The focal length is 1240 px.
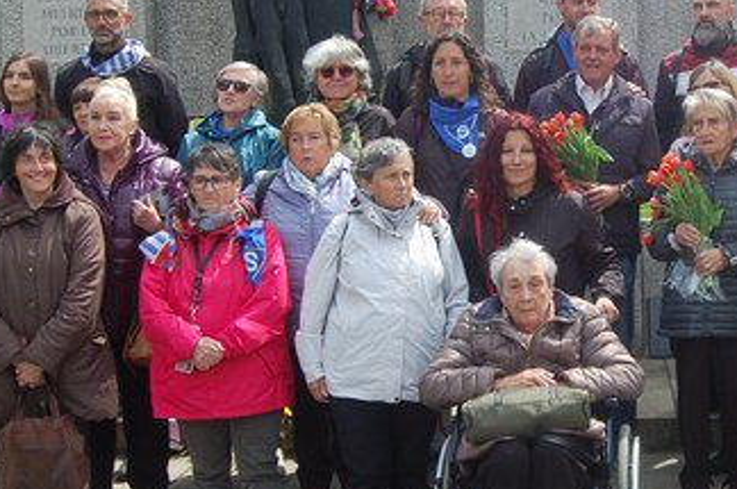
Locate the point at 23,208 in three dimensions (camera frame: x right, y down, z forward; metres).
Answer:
(-1.19, -0.13, 4.60)

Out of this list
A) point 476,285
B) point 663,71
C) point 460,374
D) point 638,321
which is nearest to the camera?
point 460,374

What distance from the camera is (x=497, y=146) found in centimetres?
441

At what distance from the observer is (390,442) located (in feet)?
14.5

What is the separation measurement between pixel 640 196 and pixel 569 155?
14.9 inches

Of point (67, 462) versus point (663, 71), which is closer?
point (67, 462)

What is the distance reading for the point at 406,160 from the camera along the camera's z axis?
14.0 ft

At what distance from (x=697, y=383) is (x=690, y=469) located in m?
0.35

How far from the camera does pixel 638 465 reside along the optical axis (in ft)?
12.6

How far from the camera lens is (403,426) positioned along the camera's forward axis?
173 inches

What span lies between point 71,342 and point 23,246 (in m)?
0.38

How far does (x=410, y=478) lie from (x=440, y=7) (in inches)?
87.3

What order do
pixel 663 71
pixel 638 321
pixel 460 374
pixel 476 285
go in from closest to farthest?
pixel 460 374, pixel 476 285, pixel 663 71, pixel 638 321

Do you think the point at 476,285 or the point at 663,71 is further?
the point at 663,71

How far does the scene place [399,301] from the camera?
4256mm

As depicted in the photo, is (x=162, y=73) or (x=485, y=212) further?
(x=162, y=73)

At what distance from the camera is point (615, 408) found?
3.92m

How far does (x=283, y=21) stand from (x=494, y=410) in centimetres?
391

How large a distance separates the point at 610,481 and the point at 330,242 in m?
1.25

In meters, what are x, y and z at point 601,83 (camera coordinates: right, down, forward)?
(0.97, -0.68, 5.11)

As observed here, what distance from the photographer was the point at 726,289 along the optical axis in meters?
4.36

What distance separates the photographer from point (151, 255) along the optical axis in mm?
4490

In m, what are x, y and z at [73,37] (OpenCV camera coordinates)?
(-1.74, -1.25, 7.77)
